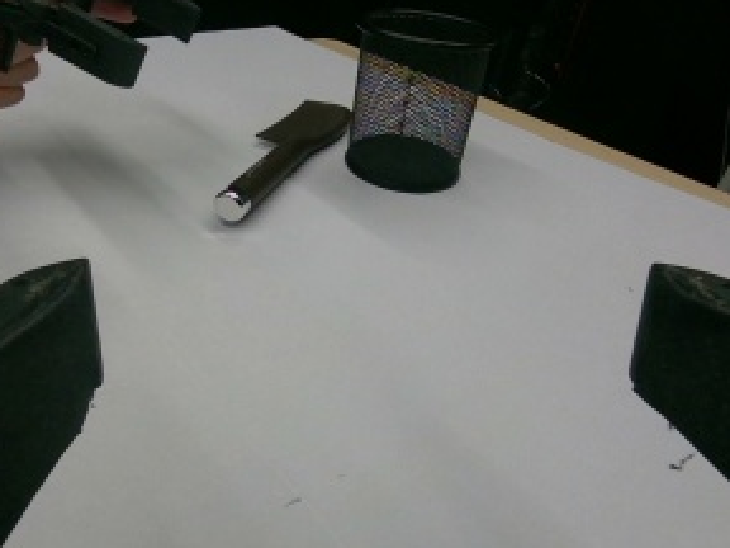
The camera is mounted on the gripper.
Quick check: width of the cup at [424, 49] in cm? 7.8 cm
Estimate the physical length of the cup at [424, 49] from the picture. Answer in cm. 12.0 cm
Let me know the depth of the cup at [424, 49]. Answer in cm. 31.9 cm
